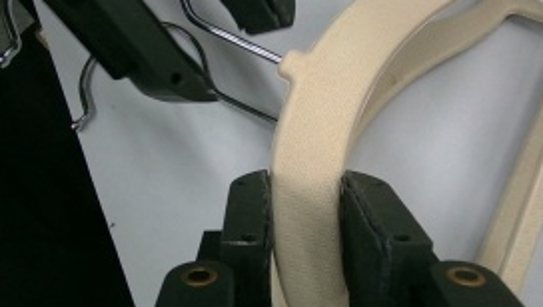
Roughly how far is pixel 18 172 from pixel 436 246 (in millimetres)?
215

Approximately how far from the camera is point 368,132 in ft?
0.463

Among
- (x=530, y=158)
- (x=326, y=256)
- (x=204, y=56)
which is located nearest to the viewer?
(x=326, y=256)

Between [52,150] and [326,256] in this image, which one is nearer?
[326,256]

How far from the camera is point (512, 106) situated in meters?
0.140

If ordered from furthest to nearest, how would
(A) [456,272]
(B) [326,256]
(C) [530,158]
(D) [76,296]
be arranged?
1. (D) [76,296]
2. (C) [530,158]
3. (B) [326,256]
4. (A) [456,272]

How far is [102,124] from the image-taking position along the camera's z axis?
0.152 m

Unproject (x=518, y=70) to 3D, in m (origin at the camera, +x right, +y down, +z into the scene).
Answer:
(0.081, -0.027, 0.144)

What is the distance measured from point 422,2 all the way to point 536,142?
2.47 inches

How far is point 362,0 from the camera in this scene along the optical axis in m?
0.103

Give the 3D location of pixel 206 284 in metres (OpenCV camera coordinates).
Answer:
(-0.009, 0.019, 0.062)

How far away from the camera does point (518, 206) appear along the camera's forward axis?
0.416 feet

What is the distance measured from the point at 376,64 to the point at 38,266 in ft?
0.605

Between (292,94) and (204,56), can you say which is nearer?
(292,94)

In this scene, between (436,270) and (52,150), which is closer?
(436,270)

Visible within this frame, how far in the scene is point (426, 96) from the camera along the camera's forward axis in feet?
0.471

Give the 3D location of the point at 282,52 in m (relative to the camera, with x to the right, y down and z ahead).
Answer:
(0.004, -0.035, 0.155)

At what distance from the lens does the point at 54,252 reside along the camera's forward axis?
0.688ft

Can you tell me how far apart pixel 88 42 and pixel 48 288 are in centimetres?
14.2

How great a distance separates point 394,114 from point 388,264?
0.275 ft

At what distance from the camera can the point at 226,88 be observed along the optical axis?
0.152m

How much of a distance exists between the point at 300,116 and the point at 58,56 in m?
0.114

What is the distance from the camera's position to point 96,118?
15.3cm
